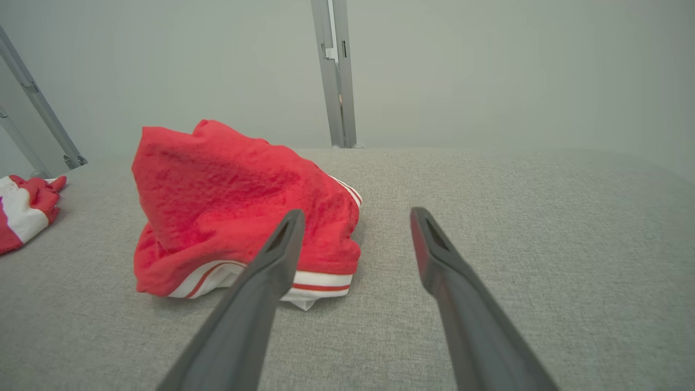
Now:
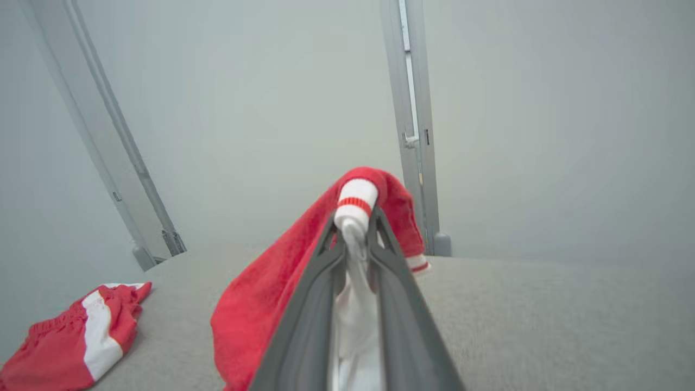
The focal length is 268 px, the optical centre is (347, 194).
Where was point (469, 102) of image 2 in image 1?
[381, 17]
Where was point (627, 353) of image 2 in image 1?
[451, 179]
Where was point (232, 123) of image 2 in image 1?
[137, 23]
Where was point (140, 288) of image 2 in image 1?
[54, 181]
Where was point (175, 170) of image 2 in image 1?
[70, 82]
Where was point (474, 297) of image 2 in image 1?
[362, 160]
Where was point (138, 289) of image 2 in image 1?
[52, 182]
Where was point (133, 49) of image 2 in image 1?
out of view
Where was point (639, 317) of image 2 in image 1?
[466, 163]
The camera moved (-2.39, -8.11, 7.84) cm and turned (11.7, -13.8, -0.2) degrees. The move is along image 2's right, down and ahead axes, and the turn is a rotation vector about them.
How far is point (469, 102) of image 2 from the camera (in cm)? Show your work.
In image 1: (381, 17)
Lens distortion: small
Corrected for the turn = (381, 17) rotated by (-11.7, 13.8, 0.2) degrees = (443, 80)
Parallax in x = 443 - 469 = -26 px
Pixels from centre = 443 - 347 = 96 px
Depth = (focal length * move right - pixels from centre * move ahead) / parallax = (268 * (-2.39) - 96 * 7.84) / (-26) = (-640.52 - 752.64) / (-26) = -1393.16 / (-26) = 53.6 cm
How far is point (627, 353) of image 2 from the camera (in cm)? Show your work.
In image 1: (451, 179)
Lens distortion: too large to triangulate
Depth: about 19.7 cm
